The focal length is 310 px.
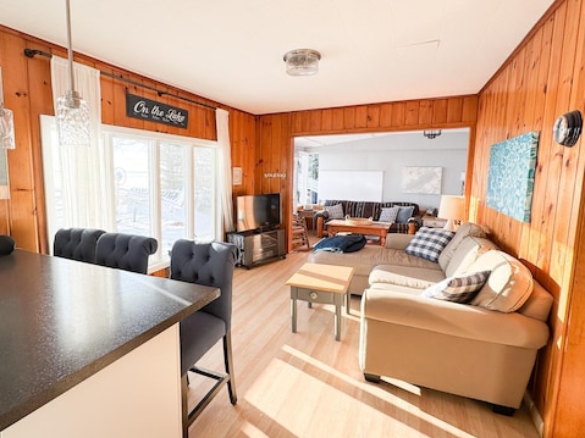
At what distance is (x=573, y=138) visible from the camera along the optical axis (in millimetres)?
1675

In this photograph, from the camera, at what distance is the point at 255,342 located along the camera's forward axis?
2.70m

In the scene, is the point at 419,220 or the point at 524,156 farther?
the point at 419,220

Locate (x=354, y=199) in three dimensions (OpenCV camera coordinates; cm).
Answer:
(165, -56, 869)

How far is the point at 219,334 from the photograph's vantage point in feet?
5.81

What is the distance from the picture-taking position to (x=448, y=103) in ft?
14.3

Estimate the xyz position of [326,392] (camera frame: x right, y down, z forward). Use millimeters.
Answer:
(212, 1140, 2140)

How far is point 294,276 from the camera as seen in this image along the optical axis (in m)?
2.96

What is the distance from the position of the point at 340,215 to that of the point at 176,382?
6860mm

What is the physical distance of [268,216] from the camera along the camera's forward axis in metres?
5.30

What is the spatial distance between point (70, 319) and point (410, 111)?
15.2ft

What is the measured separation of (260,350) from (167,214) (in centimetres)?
219

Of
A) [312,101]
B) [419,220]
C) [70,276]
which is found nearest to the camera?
[70,276]

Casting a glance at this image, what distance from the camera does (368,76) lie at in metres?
3.39

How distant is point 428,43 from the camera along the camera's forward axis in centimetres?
258

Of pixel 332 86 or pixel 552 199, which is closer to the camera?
pixel 552 199

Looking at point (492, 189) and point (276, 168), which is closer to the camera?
point (492, 189)

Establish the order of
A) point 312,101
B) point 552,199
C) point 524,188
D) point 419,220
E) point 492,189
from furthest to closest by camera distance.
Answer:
point 419,220 → point 312,101 → point 492,189 → point 524,188 → point 552,199

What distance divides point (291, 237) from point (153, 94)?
3.30 metres

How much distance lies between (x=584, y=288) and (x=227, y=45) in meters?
2.78

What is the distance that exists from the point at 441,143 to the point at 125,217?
743cm

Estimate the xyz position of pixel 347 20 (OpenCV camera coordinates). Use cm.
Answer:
(37, -139, 216)

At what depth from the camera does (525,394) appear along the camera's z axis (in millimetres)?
2156
